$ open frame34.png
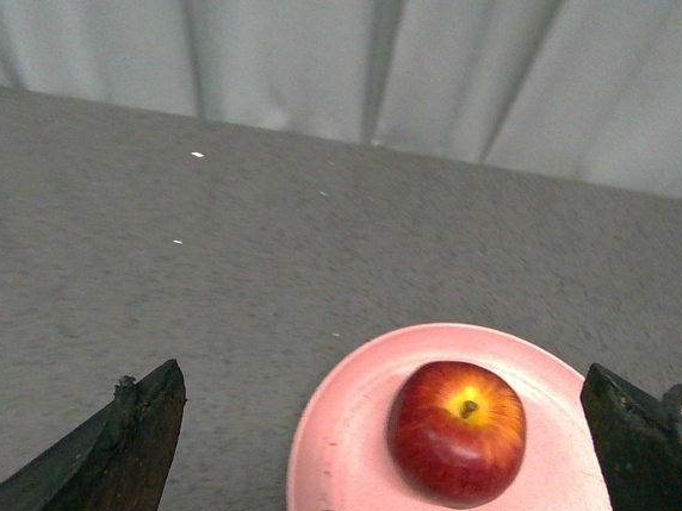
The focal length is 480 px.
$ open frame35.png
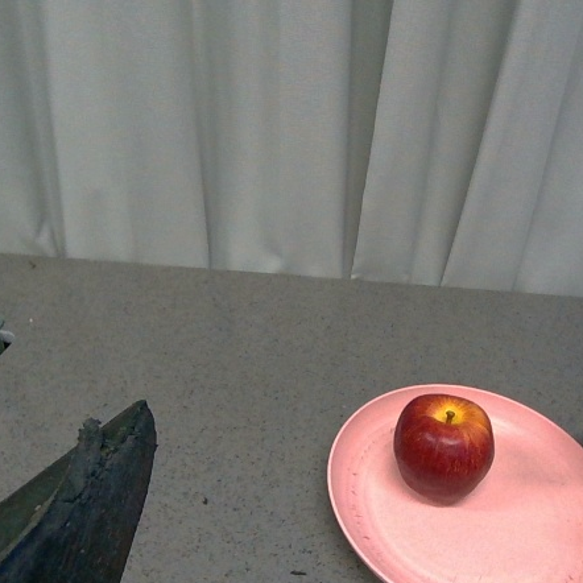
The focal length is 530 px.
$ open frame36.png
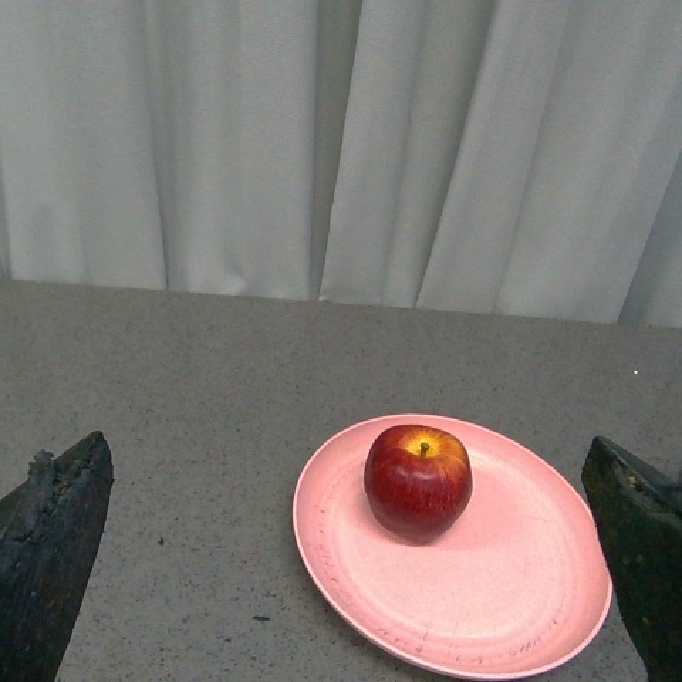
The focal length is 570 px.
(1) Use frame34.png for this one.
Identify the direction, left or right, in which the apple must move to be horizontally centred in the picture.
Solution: Left.
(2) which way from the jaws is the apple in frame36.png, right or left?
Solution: Right.
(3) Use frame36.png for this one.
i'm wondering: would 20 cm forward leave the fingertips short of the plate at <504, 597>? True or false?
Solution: False.
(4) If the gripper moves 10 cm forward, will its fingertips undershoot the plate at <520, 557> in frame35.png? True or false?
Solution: True.
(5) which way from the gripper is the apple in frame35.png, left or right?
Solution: Right.
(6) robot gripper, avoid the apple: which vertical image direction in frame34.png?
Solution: Up.
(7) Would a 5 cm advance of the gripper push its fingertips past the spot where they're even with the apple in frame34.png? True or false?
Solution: False.
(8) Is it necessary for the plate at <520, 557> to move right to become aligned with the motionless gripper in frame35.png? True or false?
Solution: False.
